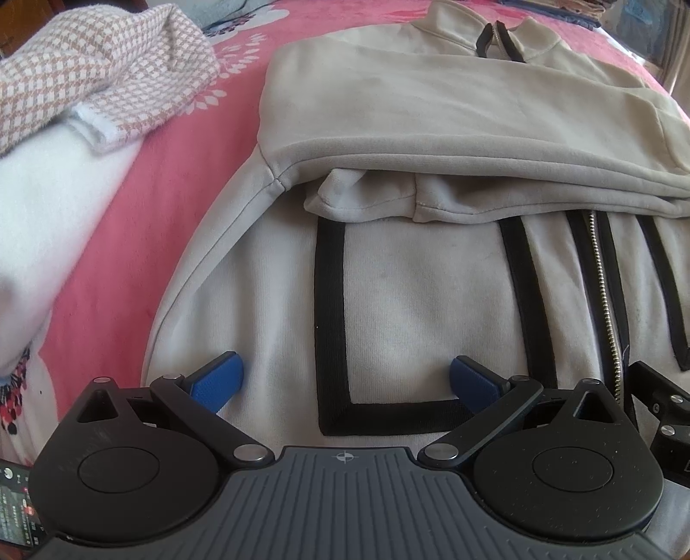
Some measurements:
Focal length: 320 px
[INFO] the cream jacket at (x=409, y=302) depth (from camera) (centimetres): 15.6
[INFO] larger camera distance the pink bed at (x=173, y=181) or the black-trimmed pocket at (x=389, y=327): pink bed
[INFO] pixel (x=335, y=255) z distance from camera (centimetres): 16.8
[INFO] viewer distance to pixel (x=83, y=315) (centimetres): 16.3
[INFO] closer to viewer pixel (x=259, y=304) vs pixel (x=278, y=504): pixel (x=278, y=504)
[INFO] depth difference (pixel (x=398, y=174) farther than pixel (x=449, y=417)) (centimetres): 3.6
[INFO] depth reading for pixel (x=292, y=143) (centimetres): 15.8
